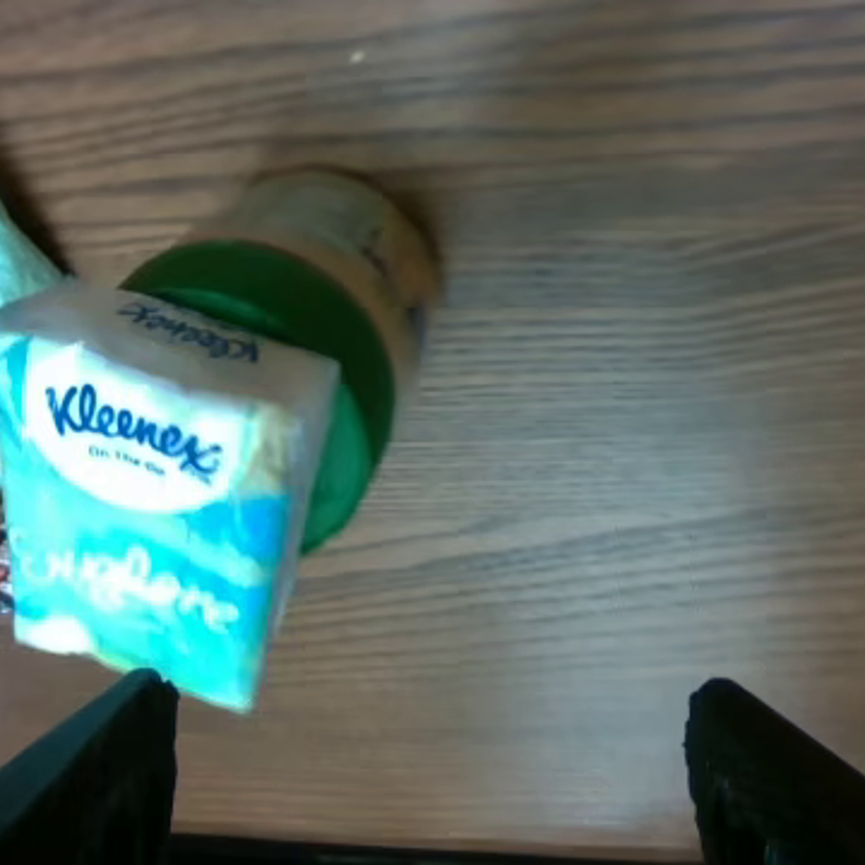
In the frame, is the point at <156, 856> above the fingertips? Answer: no
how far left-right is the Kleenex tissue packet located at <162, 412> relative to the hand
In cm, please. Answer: 4.5 cm to the left
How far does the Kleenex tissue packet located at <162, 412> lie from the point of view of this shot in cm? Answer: about 12.0 cm
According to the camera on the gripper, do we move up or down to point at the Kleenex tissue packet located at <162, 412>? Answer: up
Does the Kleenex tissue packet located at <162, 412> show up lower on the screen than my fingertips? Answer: no
